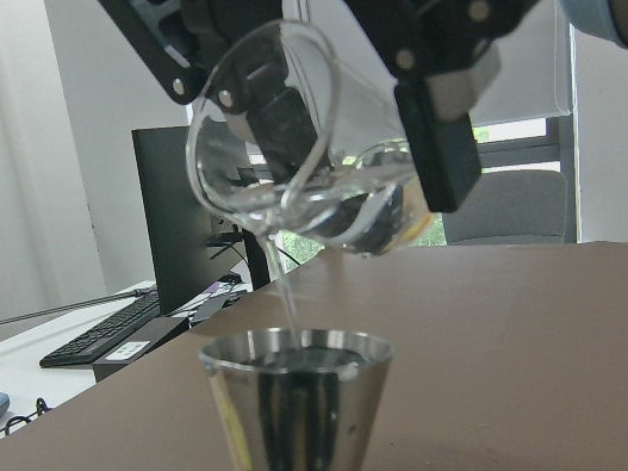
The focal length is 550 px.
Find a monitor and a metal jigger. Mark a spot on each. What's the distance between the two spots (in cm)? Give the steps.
Monitor: at (187, 265), depth ≈ 103.1 cm
Metal jigger: at (296, 407), depth ≈ 11.5 cm
Offset in the image plane ≈ 13.7 cm
Depth offset = 103.1 − 11.5 = 91.6 cm
Total distance = √(offset in the image plane² + depth offset²) = √(13.7² + 91.6²) = 92.6 cm
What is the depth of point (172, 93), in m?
0.186
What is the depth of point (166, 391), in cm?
73.0
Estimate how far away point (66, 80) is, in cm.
231.6
